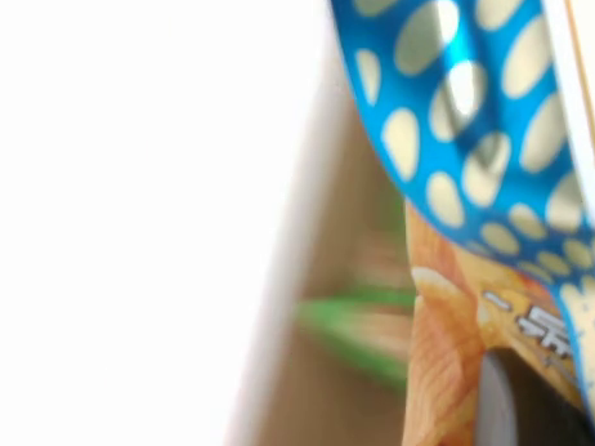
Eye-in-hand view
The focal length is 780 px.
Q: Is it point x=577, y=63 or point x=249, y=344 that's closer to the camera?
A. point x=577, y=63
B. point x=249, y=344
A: A.
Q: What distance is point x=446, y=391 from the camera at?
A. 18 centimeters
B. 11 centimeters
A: B.
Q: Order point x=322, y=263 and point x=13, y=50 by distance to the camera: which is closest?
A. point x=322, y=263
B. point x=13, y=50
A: B.
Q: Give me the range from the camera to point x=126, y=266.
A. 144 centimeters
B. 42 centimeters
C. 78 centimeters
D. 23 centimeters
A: B.
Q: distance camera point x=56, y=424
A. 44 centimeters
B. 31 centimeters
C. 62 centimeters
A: A.
